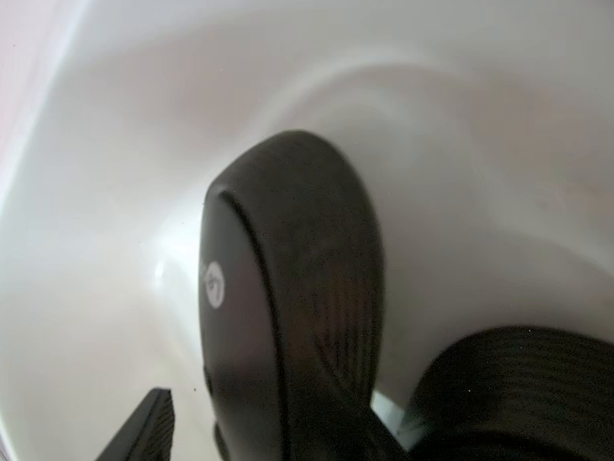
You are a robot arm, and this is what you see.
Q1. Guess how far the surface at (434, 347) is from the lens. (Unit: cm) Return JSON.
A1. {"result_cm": 10.1}

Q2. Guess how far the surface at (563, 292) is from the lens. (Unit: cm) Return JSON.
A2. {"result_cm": 8.7}

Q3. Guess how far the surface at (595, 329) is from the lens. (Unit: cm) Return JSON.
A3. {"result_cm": 8.6}

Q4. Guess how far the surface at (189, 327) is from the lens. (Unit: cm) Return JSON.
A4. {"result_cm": 13.4}

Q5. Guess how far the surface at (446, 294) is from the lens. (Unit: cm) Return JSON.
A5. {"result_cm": 9.6}

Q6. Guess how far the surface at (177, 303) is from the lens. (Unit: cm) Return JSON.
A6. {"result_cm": 13.3}

